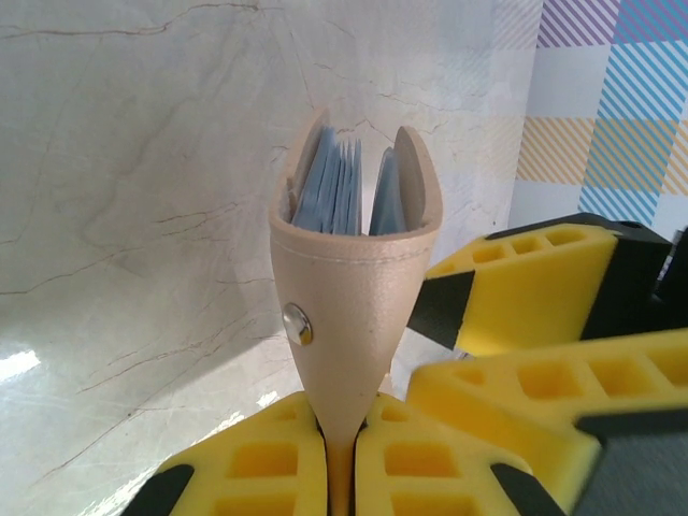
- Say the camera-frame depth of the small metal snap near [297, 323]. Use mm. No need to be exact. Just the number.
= 65
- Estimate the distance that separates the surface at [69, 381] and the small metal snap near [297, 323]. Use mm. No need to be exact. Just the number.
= 78
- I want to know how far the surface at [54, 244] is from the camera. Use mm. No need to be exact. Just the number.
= 97
